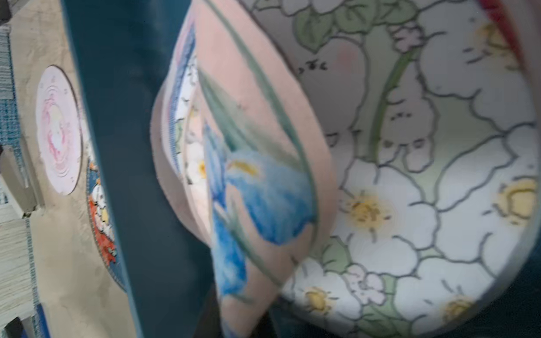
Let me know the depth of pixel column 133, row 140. It's about 20.1 centimetres away.
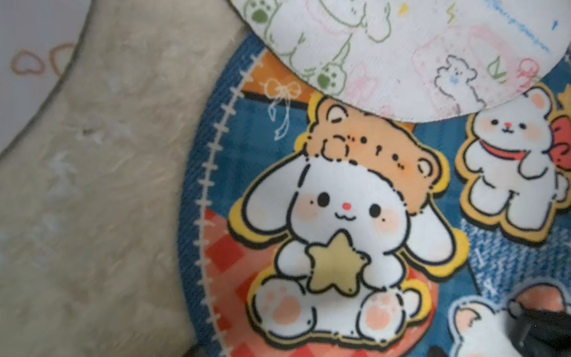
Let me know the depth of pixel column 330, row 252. It's about 9.4 centimetres away.
